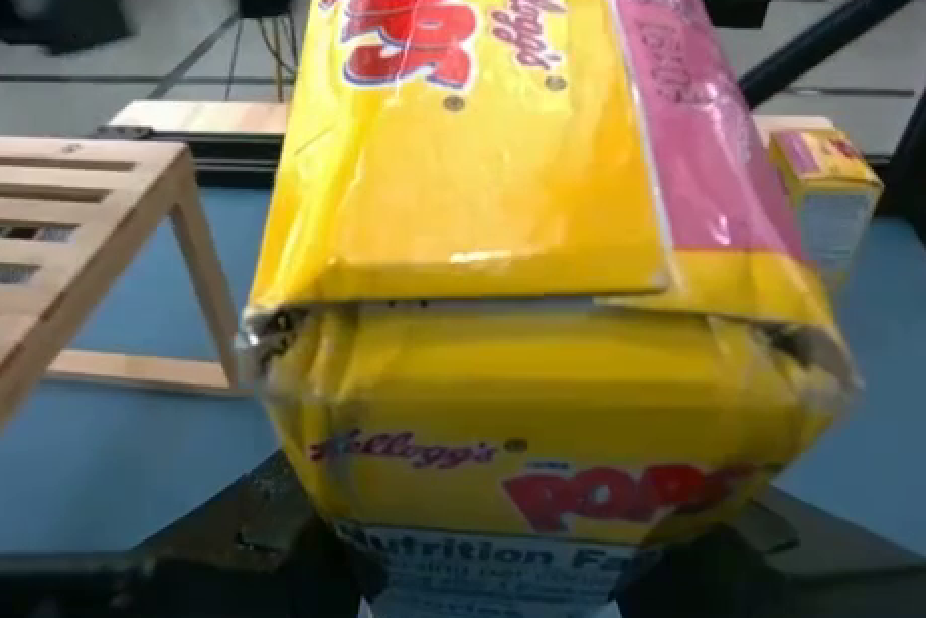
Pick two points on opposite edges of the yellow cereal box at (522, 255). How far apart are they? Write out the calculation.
True size: about 5.0 cm
Edge pixels: (256, 374), (764, 148)
Size in the image = sqrt((764 - 256)^2 + (374 - 148)^2) = 556 px
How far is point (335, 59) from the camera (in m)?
0.06
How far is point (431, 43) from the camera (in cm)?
6.2
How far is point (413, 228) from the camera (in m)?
0.05
